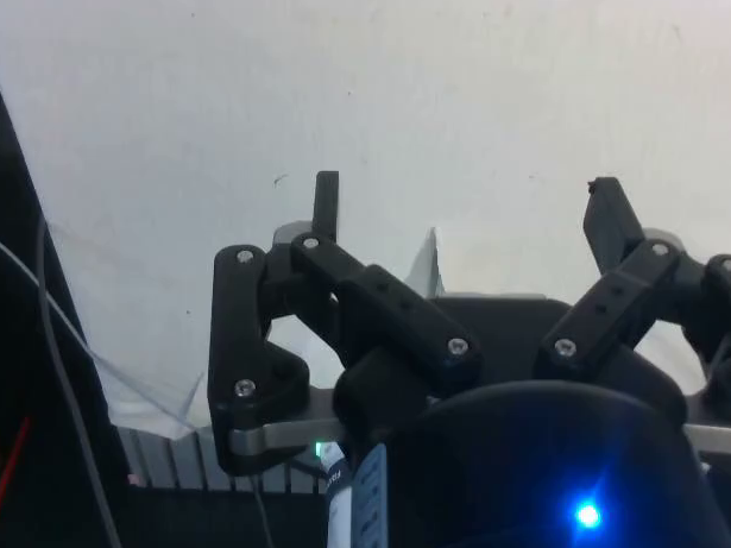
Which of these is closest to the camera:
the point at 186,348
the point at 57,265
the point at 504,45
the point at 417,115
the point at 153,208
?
the point at 504,45

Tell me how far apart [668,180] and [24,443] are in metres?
0.95

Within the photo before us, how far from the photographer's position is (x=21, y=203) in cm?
70.7

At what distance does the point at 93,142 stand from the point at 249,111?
0.14 meters

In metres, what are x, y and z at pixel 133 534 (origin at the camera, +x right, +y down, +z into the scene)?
(-0.326, 0.366, 1.020)

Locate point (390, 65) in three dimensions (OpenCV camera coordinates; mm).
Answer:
(20, -165, 580)

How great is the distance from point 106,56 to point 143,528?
69.9 cm

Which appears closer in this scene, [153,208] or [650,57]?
[650,57]

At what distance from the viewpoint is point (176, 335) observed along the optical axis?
0.82 meters

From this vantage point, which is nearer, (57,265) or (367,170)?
(367,170)

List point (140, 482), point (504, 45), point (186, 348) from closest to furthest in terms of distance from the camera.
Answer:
point (504, 45) → point (186, 348) → point (140, 482)

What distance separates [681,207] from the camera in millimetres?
669

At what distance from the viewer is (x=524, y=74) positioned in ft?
1.91

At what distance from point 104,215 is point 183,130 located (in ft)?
0.45

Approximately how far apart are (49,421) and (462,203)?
751 mm

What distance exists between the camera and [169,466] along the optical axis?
3.321 feet

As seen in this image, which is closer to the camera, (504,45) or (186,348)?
(504,45)

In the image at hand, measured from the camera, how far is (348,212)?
26.99 inches

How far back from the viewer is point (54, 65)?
0.59 meters

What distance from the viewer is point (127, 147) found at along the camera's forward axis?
645 mm

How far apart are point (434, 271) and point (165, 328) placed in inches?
12.30

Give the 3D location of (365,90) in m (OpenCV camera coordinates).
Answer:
(0.000, -0.150, 0.597)

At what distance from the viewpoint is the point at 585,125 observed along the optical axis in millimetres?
613
